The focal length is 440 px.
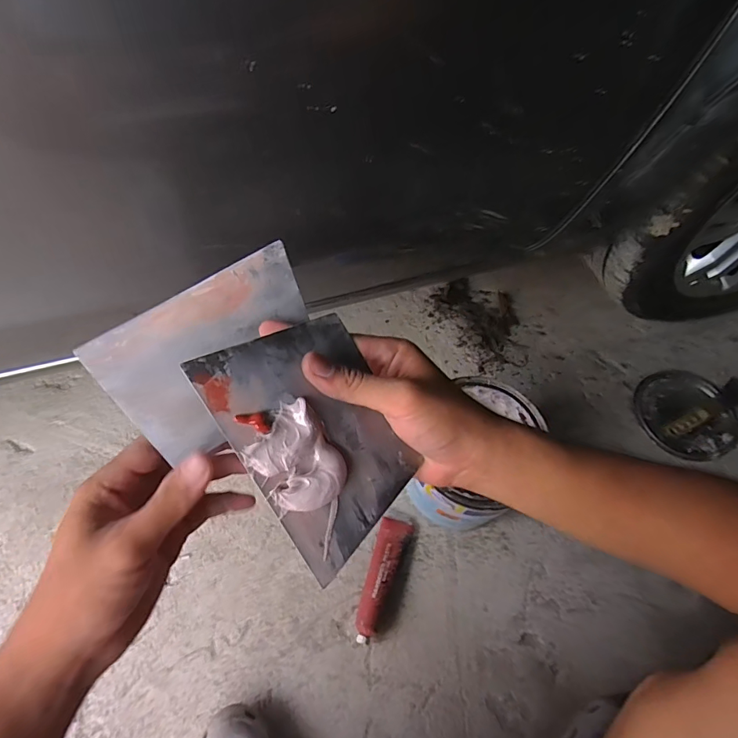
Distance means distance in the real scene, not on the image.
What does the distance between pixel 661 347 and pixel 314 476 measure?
2.694ft

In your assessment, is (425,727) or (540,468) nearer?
(540,468)

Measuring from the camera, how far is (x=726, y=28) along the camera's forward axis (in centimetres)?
32.8

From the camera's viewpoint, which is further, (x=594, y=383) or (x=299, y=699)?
(x=594, y=383)

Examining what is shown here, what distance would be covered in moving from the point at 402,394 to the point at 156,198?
2.881ft

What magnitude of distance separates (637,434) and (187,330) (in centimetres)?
74.0

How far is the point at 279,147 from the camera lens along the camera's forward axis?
83.9 cm

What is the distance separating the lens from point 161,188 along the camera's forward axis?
893 millimetres

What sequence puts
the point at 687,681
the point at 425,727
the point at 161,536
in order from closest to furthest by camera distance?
1. the point at 161,536
2. the point at 687,681
3. the point at 425,727

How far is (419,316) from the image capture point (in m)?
0.864

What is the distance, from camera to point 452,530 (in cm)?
69.5

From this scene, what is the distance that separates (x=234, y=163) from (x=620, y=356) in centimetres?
86.3

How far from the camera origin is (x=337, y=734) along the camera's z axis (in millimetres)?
586

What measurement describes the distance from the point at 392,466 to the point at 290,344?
99mm

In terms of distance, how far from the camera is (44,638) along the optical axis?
0.219 metres

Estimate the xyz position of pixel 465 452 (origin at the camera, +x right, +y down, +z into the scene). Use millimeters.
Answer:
(58, 51, 272)

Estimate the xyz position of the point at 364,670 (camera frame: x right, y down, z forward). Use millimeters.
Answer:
(-7, 412, 616)

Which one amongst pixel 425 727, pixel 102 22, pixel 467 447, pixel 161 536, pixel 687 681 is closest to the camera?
pixel 161 536

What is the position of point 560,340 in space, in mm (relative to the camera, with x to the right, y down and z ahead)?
(357, -54, 836)

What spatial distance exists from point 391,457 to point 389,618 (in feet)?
1.489

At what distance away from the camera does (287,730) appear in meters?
0.584

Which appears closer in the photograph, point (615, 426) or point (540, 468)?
point (540, 468)

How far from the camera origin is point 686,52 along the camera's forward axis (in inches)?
13.22
